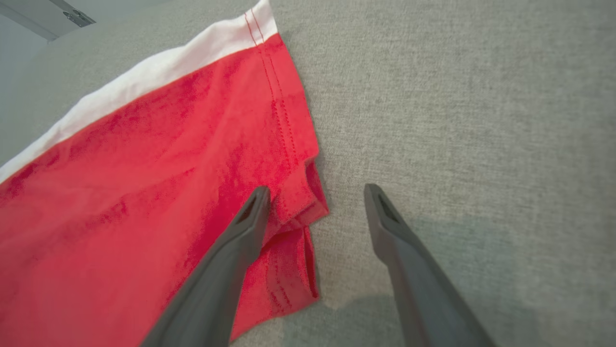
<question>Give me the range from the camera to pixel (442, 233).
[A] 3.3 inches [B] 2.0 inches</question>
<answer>[A]</answer>
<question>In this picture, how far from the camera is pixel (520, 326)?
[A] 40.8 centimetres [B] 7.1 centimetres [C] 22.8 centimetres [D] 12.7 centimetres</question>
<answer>[B]</answer>
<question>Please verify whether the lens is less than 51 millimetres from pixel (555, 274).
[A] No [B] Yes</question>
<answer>[A]</answer>
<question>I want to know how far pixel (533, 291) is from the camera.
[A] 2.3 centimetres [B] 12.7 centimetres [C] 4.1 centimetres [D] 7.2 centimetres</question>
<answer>[D]</answer>
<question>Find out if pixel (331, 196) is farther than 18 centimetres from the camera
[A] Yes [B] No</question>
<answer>[B]</answer>
